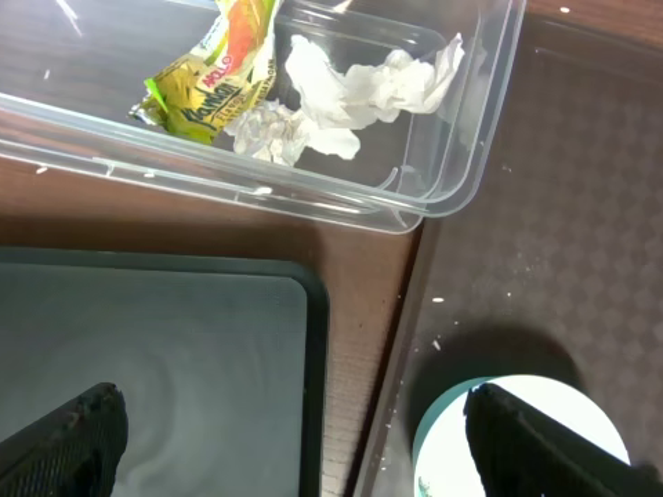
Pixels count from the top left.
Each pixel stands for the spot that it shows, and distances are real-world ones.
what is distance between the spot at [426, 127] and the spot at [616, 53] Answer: 14.4cm
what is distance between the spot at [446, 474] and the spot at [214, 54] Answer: 29.7cm
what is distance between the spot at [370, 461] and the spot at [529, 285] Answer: 15.5cm
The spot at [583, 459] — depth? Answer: 6.6cm
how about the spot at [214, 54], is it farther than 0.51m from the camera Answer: no
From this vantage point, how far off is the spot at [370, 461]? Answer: 28.8cm
